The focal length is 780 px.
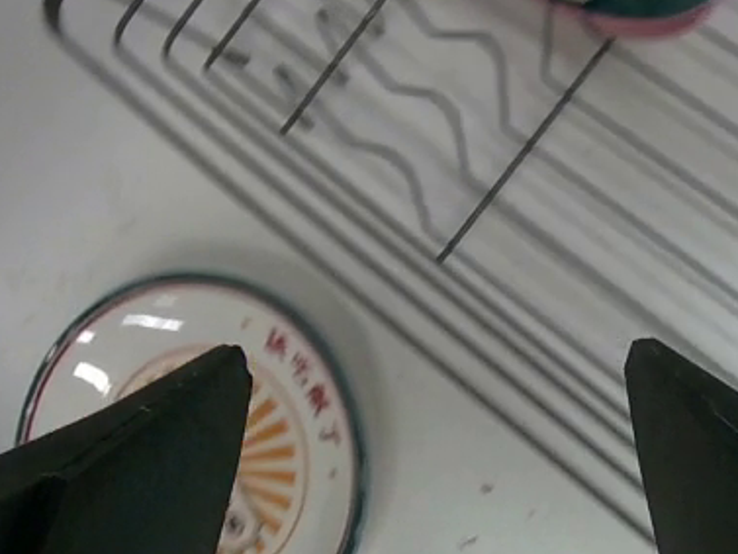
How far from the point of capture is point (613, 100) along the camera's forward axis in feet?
1.20

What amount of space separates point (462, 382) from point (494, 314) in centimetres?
3.7

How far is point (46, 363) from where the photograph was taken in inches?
17.29

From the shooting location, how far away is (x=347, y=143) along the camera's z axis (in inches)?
16.24

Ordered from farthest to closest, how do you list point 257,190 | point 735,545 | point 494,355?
point 257,190
point 494,355
point 735,545

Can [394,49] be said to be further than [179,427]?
Yes

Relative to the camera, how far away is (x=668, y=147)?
1.166ft

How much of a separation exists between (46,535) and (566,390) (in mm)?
309

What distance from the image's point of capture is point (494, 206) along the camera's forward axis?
382 millimetres

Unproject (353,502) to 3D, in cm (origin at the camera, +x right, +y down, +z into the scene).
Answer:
(-0.7, 10.6, 37.2)

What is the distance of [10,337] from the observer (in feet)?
1.56

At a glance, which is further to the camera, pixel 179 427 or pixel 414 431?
pixel 414 431

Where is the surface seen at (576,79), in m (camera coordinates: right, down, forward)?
(0.102, -0.097, 0.369)

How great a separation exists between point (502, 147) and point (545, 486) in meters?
0.17

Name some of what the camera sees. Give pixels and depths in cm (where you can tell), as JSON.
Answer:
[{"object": "sunburst plate", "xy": [280, 464], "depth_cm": 40.3}, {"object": "rack wires", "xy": [715, 233]}]

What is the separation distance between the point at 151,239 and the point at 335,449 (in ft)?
0.53

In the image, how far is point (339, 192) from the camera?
16.21 inches

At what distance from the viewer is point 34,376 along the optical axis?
1.540 feet
